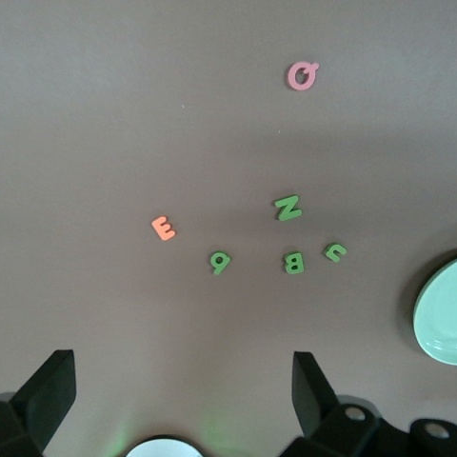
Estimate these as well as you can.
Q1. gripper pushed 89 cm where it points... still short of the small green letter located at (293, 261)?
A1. No.

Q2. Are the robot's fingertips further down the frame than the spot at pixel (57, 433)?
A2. No.

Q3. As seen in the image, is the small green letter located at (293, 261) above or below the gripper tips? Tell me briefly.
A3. The small green letter located at (293, 261) appears above the gripper tips in the image.

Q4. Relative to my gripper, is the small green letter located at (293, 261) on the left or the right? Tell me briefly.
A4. To reach the small green letter located at (293, 261), the hand has to go right.

